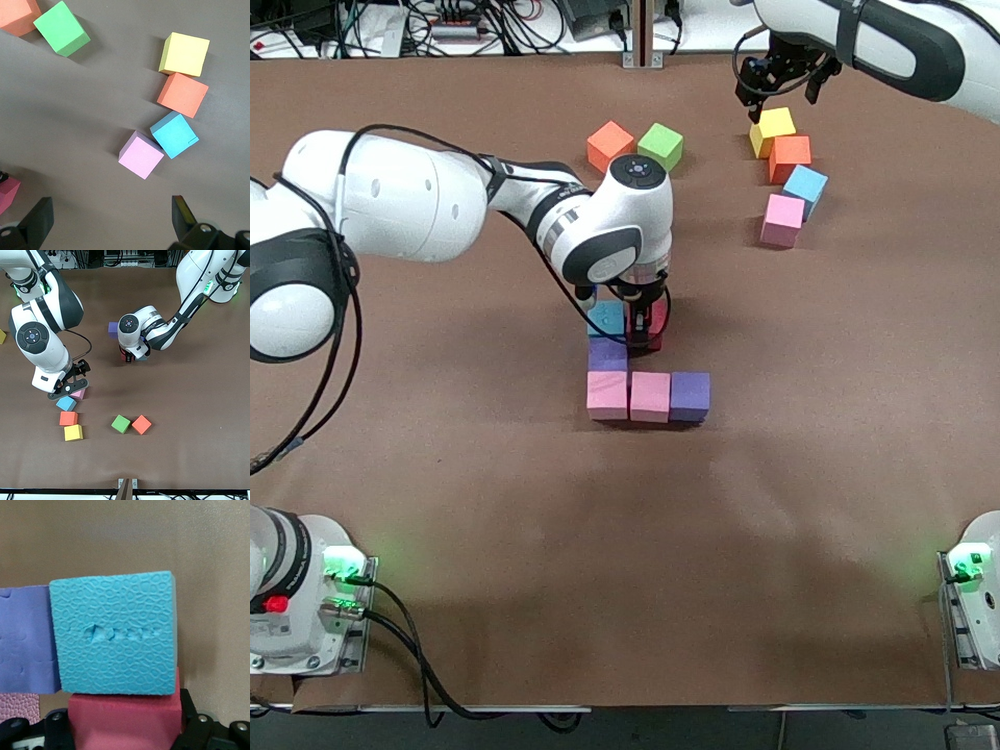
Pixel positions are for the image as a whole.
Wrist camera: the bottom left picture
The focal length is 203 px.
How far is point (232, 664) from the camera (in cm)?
14.8
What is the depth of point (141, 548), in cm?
14.6
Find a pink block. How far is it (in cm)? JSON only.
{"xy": [8, 705], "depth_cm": 14.7}
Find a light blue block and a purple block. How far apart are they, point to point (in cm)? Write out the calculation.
Light blue block: at (114, 638), depth: about 9.6 cm
Purple block: at (13, 638), depth: about 10.7 cm
Gap across the image: about 5.6 cm
Depth gap = 10.7 - 9.6 = 1.1 cm
Total distance = sqrt(gap across the image^2 + depth gap^2) = sqrt(5.6^2 + 1.1^2) = 5.7 cm
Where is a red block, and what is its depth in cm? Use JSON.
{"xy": [126, 719], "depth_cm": 10.4}
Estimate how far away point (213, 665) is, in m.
0.150
